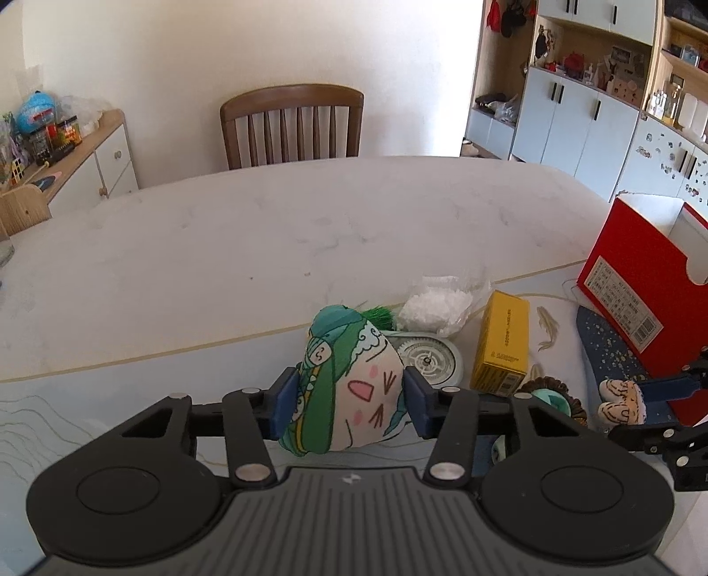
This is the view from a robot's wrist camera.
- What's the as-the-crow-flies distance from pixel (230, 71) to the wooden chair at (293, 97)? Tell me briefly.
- Around 8.9 inches.
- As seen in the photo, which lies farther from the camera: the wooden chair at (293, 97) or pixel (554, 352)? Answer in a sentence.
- It would be the wooden chair at (293, 97).
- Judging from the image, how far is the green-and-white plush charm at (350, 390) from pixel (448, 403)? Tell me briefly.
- 1.9 inches or so.
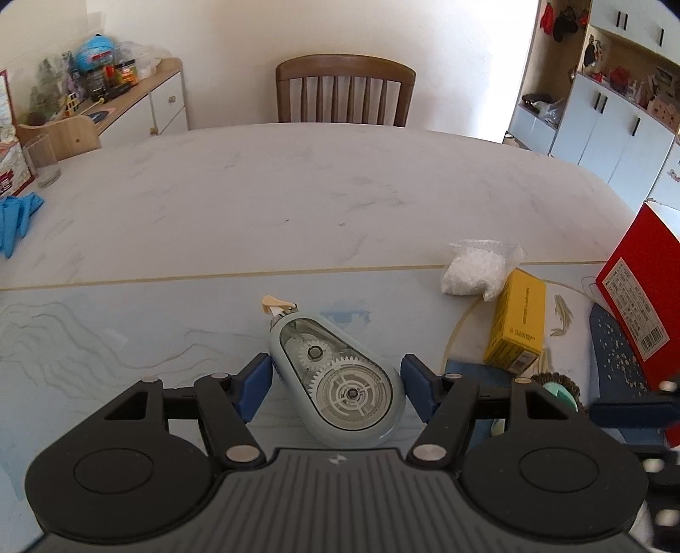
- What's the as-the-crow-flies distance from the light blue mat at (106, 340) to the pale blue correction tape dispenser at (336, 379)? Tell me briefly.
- Around 6.8 inches.
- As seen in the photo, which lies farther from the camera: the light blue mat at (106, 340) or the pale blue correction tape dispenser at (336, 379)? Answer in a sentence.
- It would be the light blue mat.
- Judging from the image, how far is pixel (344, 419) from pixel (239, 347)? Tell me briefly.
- 3.7 inches or so.
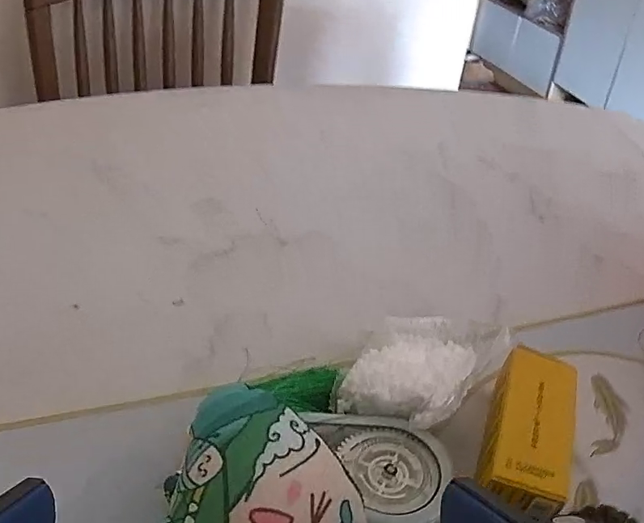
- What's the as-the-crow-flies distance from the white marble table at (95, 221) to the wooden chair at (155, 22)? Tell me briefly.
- Around 31.8 inches.
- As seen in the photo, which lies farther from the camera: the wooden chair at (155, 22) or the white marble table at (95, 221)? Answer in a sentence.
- It would be the wooden chair.
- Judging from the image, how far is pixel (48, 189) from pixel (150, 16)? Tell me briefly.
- 30.3 inches or so.
